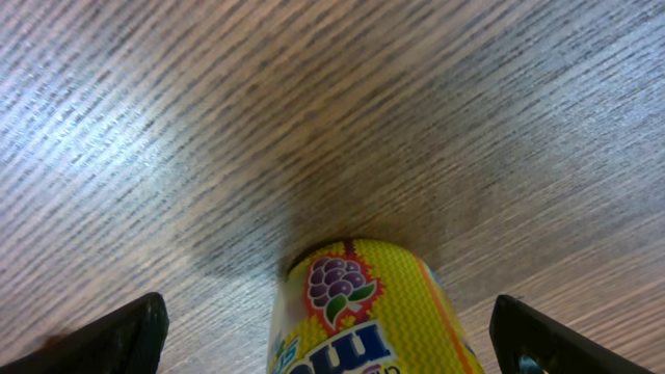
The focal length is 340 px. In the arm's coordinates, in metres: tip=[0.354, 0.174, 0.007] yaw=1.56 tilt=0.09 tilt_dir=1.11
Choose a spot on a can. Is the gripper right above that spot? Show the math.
Can: pixel (366, 321)
Where the gripper would land: (324, 264)
Error right in the picture ≈ 0.008 m
Error up in the picture ≈ 0.008 m, after correcting for the viewing angle (in raw pixels, the point is below the landing spot)
Picture right, in the arm's axes = (cos(yaw), sin(yaw)) = (cos(1.56), sin(1.56)) = (0.011, 1.000)
Picture up, in the arm's axes = (-sin(yaw), cos(yaw)) = (-1.000, 0.011)
Move = error right × picture right + error up × picture up = 0.008 × (0.011, 1.000) + 0.008 × (-1.000, 0.011) = (-0.008, 0.008) m
Goal = tip + move = (0.354, 0.174) + (-0.008, 0.008) = (0.346, 0.182) m
Length of the move = √((-0.008)² + 0.008²) = 0.011 m
Lined up (within 0.02 m)? 0.011 < 0.02, so yes
